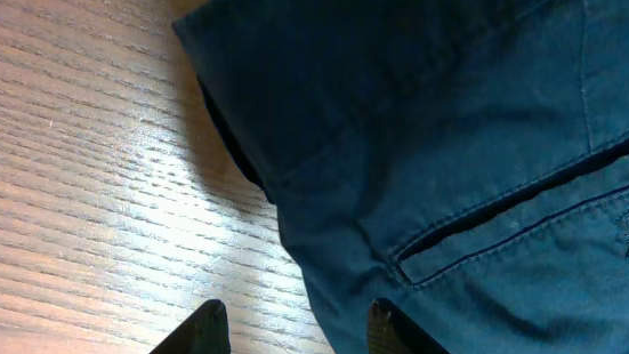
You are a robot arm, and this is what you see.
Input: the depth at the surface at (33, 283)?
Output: 4.8 inches or so.
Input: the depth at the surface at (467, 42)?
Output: 3.9 inches or so.
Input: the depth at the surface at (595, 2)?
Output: 4.0 inches or so.
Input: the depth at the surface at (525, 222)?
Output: 4.9 inches or so.
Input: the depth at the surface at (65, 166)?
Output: 4.2 inches or so.
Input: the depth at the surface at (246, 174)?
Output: 4.4 inches or so.
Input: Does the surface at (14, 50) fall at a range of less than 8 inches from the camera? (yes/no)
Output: yes
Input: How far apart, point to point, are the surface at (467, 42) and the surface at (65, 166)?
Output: Roughly 4.7 inches.
